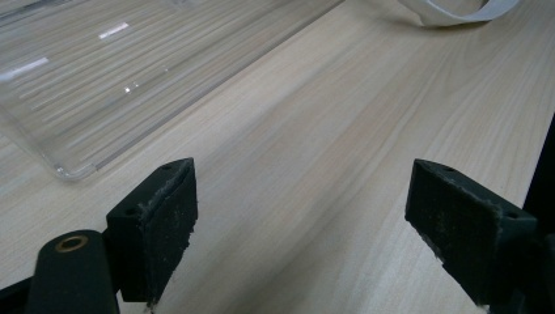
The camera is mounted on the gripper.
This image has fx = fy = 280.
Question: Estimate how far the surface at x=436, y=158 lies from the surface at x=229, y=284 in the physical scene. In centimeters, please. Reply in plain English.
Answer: Roughly 13.8 centimetres.

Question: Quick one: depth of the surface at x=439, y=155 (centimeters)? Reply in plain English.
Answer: The depth is 17.3 centimetres.

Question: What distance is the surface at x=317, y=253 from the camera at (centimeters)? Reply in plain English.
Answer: The depth is 13.4 centimetres.

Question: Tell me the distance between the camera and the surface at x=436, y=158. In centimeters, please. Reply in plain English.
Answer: Its depth is about 17.1 centimetres.

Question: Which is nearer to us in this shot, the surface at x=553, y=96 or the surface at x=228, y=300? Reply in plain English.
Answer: the surface at x=228, y=300

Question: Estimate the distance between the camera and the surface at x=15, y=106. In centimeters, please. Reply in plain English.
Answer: Estimated at 14.8 centimetres.

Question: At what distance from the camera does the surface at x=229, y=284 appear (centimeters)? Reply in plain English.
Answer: The surface at x=229, y=284 sits about 12.2 centimetres away.

